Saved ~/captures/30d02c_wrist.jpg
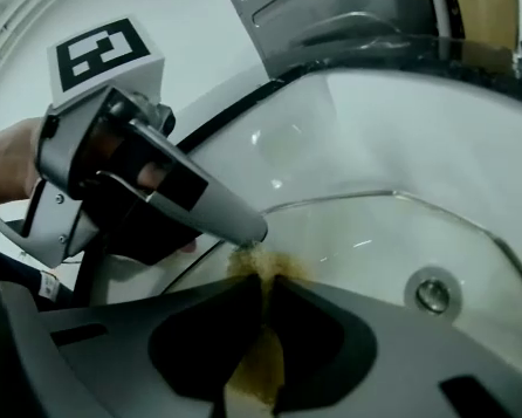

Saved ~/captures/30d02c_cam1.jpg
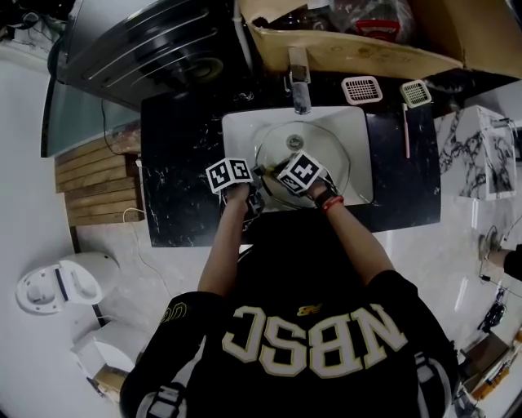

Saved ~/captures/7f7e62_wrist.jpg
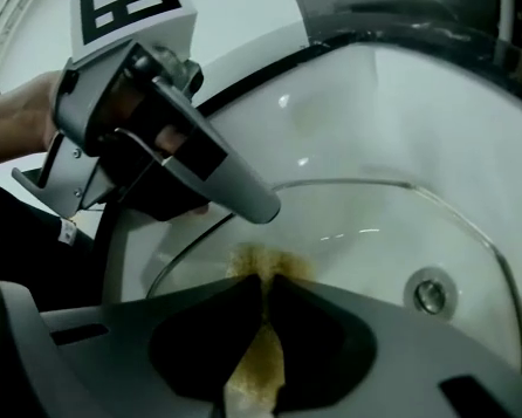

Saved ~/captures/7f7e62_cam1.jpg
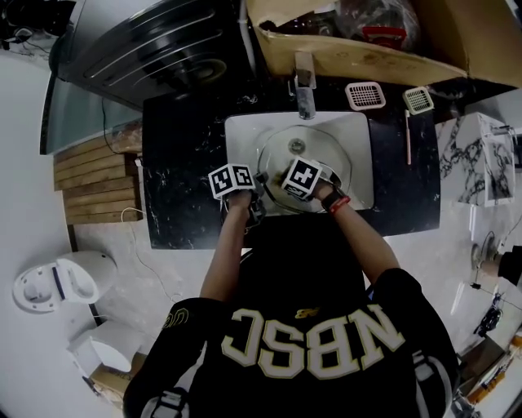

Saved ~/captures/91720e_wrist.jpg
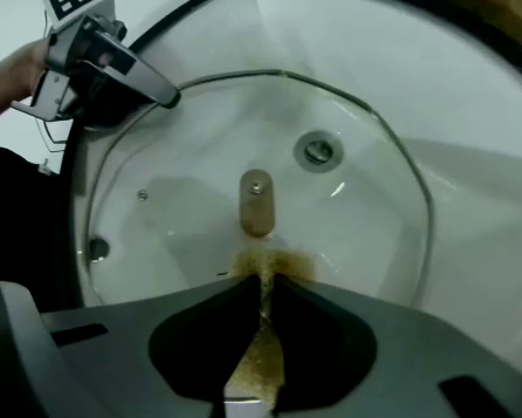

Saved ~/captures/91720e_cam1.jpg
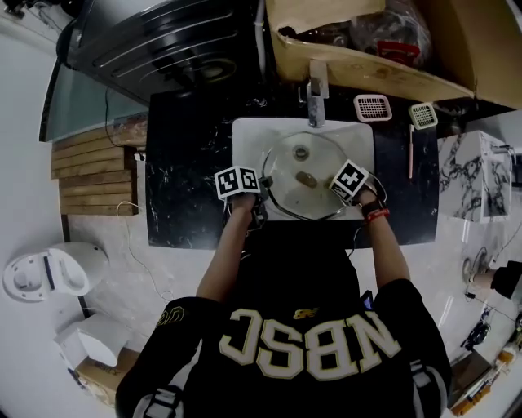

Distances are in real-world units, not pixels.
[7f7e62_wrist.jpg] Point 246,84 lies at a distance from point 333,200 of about 15.0 cm.
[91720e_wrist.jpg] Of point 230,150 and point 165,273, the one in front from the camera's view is point 165,273.
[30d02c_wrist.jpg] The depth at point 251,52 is 45.3 cm.
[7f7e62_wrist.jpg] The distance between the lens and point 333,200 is 18.4 cm.
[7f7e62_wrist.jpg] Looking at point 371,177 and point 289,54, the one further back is point 371,177.
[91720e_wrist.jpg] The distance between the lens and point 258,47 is 21.0 cm.
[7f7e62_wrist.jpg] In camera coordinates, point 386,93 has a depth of 15.0 cm.
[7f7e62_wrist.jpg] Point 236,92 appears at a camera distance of 15.0 cm.
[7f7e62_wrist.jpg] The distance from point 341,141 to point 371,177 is 5.4 cm.
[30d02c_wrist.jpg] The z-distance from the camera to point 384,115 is 14.7 cm.
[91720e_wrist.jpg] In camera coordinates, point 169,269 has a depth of 17.9 cm.
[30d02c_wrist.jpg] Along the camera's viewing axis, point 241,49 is 44.3 cm out.
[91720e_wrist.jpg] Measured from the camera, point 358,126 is 18.3 cm away.
